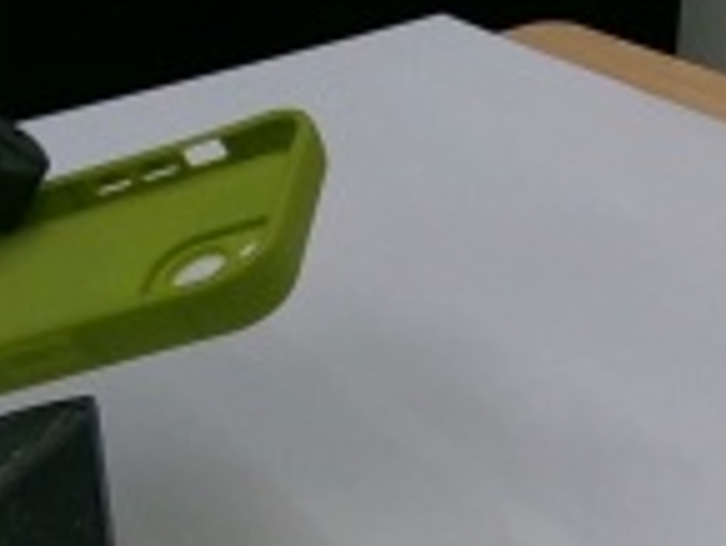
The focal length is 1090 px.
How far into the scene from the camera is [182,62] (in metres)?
1.247

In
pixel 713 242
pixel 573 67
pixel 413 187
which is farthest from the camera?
pixel 573 67

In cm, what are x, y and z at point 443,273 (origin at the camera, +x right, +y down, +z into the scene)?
(3.3, 0.0, 44.0)

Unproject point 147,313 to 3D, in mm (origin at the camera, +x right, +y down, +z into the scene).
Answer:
(-42, 9, 229)

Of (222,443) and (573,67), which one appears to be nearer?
(222,443)

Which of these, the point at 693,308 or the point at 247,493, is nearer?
the point at 247,493

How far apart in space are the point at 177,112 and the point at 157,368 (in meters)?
0.255

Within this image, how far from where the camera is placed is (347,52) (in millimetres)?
694

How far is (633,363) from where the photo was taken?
371mm

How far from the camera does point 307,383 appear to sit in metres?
0.384

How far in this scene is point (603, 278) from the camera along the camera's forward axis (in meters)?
0.424

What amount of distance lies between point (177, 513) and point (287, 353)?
0.285 feet

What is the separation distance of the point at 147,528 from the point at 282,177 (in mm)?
120

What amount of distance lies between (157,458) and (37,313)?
10.7cm

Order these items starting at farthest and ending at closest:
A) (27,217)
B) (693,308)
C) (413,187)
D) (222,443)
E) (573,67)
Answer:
(573,67)
(413,187)
(693,308)
(222,443)
(27,217)

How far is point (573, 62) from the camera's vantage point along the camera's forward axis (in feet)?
2.267

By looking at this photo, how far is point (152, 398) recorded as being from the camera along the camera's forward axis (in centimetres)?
38.7

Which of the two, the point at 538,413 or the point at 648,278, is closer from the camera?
the point at 538,413

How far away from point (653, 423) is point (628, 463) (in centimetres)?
2.2

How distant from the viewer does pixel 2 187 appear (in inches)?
11.60

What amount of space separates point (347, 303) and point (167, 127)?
220 millimetres

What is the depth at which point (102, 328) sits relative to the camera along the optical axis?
23.2 centimetres

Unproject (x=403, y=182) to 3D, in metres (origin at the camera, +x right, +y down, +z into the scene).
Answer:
(0.021, -0.042, 0.520)
